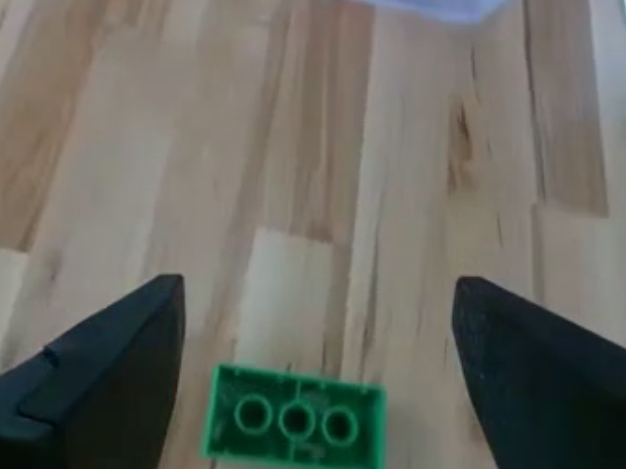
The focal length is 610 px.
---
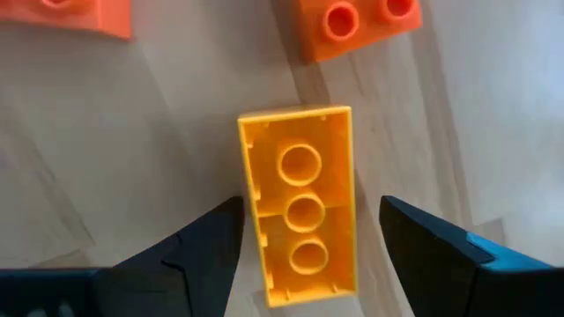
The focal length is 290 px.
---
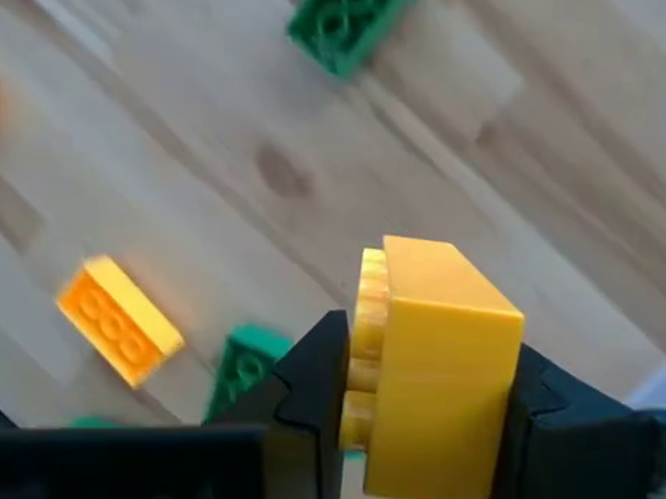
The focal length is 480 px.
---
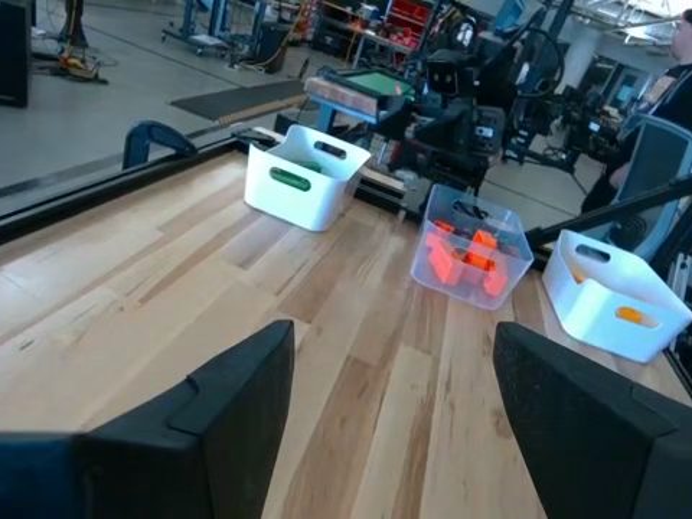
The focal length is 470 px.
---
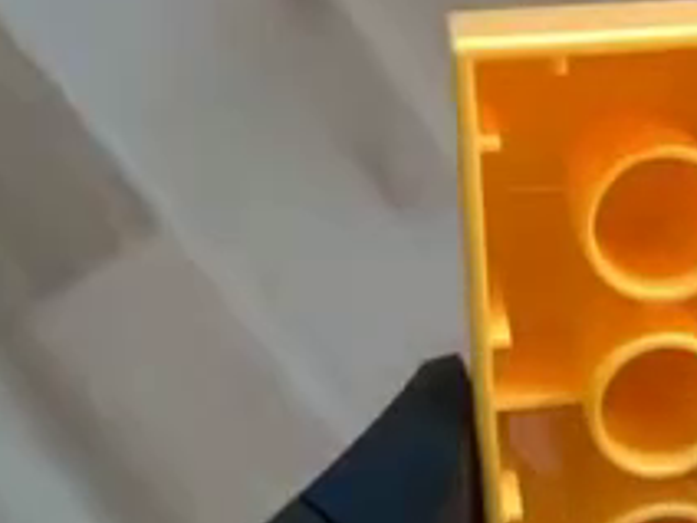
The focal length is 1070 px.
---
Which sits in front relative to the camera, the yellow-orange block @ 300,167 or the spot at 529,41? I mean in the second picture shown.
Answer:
the yellow-orange block @ 300,167
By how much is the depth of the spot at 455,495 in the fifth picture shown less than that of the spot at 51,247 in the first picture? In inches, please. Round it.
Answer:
6 inches
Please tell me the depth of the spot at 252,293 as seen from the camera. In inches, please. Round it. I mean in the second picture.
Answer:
5 inches
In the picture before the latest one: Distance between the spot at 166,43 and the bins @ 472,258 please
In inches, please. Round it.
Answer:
219 inches
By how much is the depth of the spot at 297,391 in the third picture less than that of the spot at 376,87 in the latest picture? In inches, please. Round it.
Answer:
4 inches
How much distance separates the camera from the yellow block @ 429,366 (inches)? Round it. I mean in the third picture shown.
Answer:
3 inches
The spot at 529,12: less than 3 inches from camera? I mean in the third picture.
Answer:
no
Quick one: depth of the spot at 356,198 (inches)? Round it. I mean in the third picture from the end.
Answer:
9 inches
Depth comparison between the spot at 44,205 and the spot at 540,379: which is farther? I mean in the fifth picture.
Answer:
the spot at 44,205
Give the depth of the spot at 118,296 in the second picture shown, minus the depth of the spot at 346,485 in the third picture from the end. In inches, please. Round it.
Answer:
-9 inches
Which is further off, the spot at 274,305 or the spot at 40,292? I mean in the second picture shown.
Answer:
the spot at 274,305
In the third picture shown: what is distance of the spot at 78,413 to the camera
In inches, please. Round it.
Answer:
12 inches
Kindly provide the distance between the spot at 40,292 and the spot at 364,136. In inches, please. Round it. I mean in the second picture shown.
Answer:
4 inches
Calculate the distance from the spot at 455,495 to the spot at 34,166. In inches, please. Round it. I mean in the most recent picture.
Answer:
5 inches
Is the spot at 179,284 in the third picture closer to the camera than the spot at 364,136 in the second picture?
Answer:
no
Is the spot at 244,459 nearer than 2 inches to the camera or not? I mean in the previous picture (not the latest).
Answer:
no
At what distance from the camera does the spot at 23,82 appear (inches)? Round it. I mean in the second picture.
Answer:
4 inches
